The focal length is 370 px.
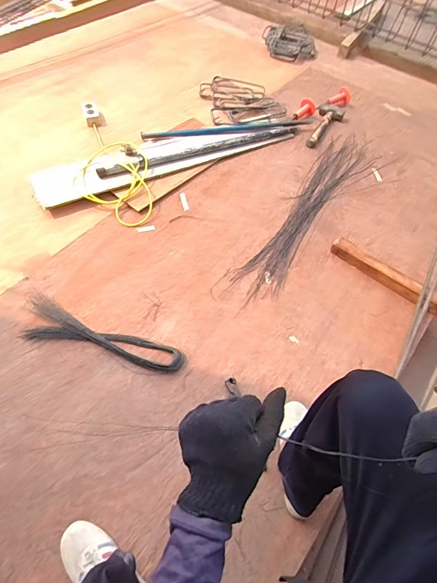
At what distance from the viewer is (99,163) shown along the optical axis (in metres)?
1.38

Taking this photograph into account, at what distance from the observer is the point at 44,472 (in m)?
0.82

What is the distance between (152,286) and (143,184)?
0.43 m

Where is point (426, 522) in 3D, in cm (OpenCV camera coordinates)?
(24.7, 27.3, 43.6)

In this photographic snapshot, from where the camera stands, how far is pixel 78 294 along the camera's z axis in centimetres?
108.1

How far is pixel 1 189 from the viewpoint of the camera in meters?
1.30

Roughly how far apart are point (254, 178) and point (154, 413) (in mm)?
978

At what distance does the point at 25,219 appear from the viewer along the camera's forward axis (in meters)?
1.23

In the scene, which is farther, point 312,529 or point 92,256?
point 92,256

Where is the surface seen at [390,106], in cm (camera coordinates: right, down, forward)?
(89.5, -96.2, 191.4)

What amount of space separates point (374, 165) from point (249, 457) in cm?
154.0

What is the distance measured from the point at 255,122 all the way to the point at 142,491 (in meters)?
1.51

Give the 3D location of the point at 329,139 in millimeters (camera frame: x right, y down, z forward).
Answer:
(500, -685, 1659)

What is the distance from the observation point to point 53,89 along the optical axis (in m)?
1.77

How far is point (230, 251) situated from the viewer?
1214mm

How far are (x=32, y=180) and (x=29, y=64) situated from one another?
3.291 feet

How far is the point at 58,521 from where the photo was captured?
30.48 inches

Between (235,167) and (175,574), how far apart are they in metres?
1.39

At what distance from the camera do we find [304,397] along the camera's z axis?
969 millimetres

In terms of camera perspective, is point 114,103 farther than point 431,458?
Yes

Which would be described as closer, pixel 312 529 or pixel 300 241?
pixel 312 529

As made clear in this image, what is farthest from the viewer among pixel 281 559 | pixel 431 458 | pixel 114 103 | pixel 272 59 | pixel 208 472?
pixel 272 59

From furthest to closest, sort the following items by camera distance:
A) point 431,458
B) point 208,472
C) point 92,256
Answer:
point 92,256 > point 208,472 > point 431,458
